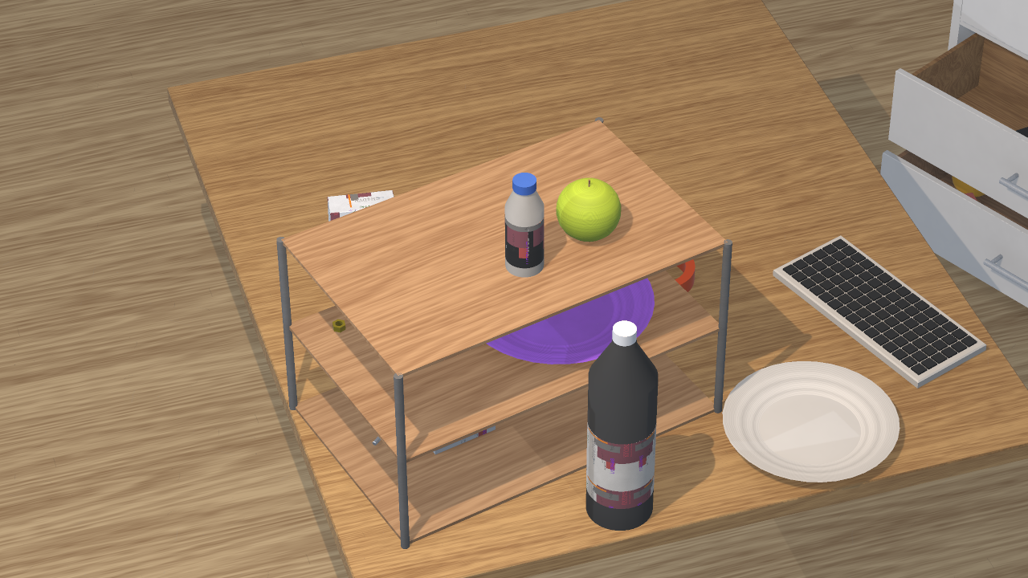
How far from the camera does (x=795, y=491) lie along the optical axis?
11.944 feet

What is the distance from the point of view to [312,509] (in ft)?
15.114

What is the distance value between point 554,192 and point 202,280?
154.4cm

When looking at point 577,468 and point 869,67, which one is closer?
point 577,468

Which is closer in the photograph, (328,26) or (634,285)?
(634,285)

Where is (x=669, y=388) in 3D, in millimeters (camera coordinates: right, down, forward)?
(213, 137, 3786)

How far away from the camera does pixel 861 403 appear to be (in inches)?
147.86

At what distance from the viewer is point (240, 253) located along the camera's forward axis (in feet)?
13.181

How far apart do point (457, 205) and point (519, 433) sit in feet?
1.077

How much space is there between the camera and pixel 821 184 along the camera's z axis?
4136 millimetres

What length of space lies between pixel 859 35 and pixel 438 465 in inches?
88.56

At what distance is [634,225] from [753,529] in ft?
3.649

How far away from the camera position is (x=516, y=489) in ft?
11.937

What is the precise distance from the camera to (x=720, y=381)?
371.8 centimetres

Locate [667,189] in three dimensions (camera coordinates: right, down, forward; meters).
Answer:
(0.203, -0.132, 3.651)

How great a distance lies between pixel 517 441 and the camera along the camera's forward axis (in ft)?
12.162

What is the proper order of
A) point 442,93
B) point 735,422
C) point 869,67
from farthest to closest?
point 869,67 > point 442,93 > point 735,422
